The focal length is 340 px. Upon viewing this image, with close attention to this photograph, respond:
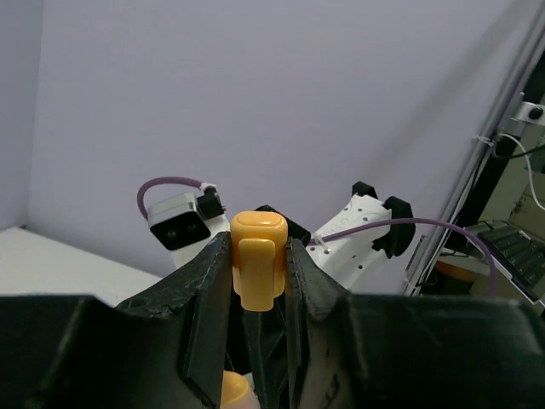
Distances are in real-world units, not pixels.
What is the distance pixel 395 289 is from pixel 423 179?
0.278 metres

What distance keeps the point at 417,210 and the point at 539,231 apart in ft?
11.191

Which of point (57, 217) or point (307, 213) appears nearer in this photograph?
point (307, 213)

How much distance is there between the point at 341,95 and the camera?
2.338ft

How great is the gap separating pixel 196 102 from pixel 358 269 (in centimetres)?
51.1

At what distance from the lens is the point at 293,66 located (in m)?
0.709

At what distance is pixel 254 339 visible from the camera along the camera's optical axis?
236mm

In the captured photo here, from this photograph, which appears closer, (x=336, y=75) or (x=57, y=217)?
(x=336, y=75)

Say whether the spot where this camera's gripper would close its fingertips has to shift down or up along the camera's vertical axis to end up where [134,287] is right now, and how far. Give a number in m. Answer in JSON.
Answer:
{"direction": "down", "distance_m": 0.169}

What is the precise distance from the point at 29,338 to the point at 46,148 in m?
0.982

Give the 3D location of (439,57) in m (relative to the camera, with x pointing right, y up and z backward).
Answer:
(0.337, 0.302, -0.667)

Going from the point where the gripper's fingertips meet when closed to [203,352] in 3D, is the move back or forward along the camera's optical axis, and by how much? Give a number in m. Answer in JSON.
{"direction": "back", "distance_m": 0.066}

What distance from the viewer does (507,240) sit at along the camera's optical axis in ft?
2.355

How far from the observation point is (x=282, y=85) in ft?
2.371

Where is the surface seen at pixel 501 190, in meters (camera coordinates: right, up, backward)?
(2.307, 0.173, -3.340)

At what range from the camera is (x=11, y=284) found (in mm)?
667

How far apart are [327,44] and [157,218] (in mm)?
583

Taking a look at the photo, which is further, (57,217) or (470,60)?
(57,217)

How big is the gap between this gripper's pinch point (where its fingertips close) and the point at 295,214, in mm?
648

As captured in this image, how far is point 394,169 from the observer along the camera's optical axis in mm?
739

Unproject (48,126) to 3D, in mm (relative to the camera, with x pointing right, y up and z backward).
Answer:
(-553, 200, -816)

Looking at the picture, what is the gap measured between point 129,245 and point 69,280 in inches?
6.89

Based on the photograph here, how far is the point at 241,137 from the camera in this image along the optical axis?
76.4 cm

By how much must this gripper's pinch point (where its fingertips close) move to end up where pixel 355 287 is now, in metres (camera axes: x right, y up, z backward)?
(0.140, -0.112, -0.389)

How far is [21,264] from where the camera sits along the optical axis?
2.394 ft
